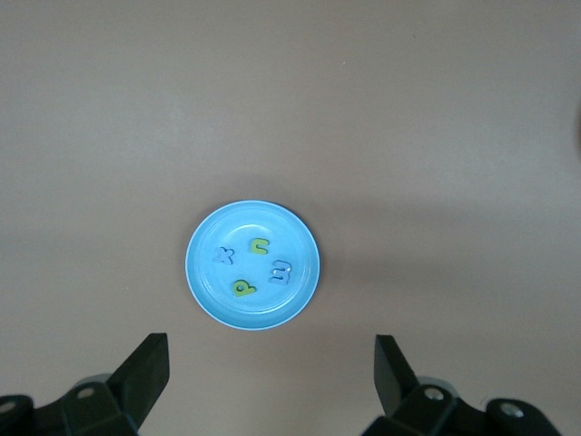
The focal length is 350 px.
> Is the bright blue round plate near <252, 262> less than 30 inches from where the fingers end? Return a boolean.
true
